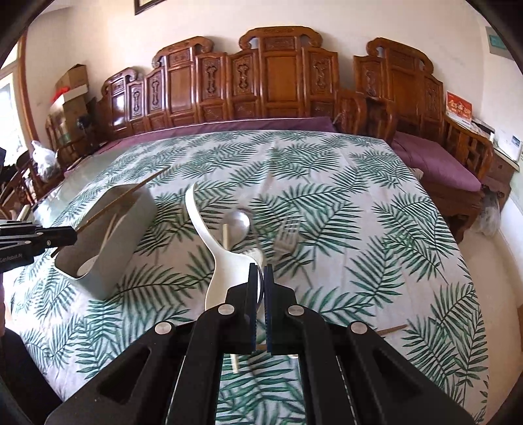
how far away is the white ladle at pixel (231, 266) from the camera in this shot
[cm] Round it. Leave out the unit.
15
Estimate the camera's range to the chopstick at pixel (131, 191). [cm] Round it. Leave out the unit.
32
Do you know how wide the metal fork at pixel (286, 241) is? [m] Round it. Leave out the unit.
0.03
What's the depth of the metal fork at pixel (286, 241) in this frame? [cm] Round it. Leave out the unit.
26
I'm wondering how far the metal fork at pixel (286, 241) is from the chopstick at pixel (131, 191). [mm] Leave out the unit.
296
